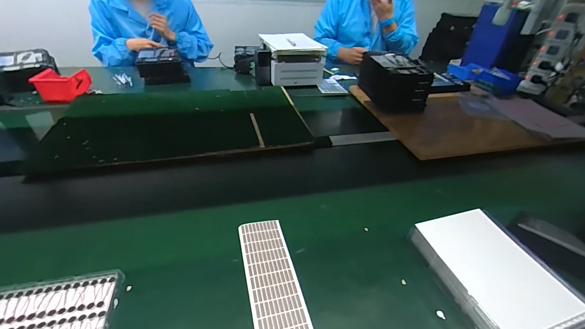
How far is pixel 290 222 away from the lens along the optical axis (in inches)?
21.41

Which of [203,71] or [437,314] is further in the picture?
[203,71]

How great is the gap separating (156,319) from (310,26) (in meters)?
1.829

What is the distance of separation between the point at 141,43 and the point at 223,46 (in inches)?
37.95

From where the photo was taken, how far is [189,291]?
1.412 feet

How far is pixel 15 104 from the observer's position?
829 millimetres

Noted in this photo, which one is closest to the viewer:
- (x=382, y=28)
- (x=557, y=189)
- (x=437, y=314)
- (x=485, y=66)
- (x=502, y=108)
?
(x=437, y=314)

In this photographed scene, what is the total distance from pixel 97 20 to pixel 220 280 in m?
1.287

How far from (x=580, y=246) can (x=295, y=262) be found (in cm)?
49.3

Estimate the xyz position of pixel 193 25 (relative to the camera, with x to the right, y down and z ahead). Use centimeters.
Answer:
(-47.4, -66.5, 130.3)

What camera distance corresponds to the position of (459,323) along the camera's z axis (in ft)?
1.344

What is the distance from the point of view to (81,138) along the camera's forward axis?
2.266 feet

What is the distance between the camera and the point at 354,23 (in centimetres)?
143.0

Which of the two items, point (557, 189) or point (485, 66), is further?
point (485, 66)

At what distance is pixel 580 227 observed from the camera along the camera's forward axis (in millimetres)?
646

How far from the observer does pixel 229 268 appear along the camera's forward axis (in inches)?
18.16

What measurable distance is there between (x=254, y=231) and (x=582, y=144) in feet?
3.613

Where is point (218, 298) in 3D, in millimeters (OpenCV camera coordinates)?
(-114, 205, 420)

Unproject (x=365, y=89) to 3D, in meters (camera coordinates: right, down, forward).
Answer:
(0.273, -0.281, 1.029)

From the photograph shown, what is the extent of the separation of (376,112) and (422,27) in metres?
1.447

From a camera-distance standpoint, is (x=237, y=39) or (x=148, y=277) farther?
(x=237, y=39)

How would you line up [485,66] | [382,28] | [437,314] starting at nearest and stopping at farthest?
[437,314], [485,66], [382,28]
